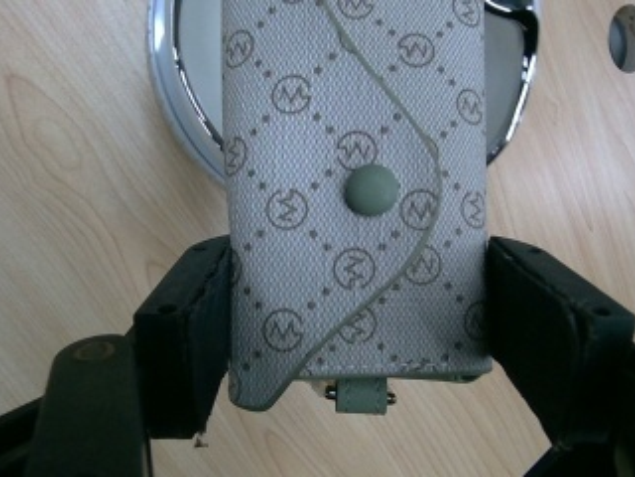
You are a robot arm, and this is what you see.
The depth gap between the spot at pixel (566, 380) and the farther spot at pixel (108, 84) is 13.0 cm.
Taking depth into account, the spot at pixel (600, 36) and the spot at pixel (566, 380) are 34.4 cm apart.
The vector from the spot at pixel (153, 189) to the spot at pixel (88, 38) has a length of 7.1 cm.
